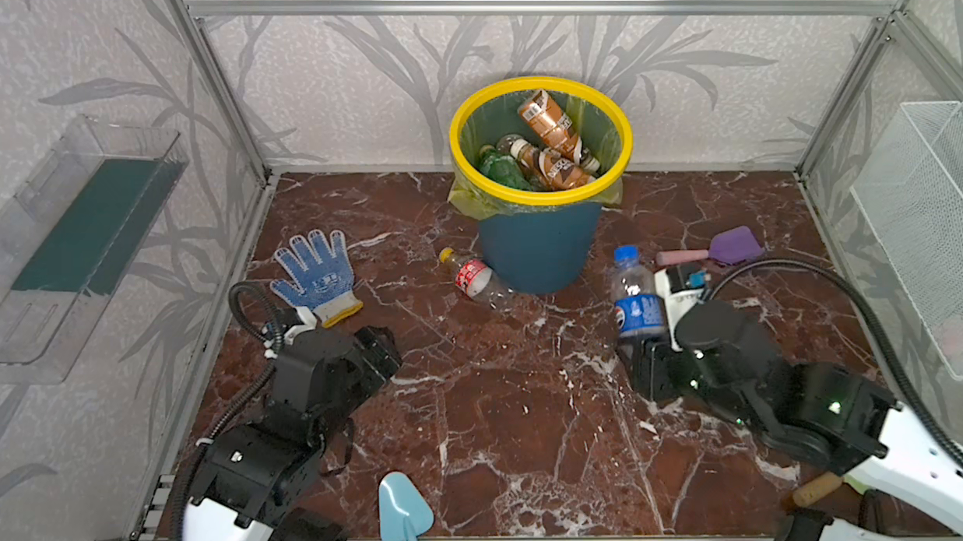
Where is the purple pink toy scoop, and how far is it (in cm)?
(734, 245), 110.6 cm
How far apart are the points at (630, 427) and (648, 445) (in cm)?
3.6
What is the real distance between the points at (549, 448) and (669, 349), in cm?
34.0
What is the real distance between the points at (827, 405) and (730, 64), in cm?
78.5
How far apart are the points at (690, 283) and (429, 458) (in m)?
0.49
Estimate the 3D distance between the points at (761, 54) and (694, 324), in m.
0.75
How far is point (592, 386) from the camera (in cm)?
92.7
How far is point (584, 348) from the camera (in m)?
0.97
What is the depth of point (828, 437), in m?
0.47
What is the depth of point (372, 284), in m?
1.06
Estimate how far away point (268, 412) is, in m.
0.55
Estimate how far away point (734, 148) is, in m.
1.26
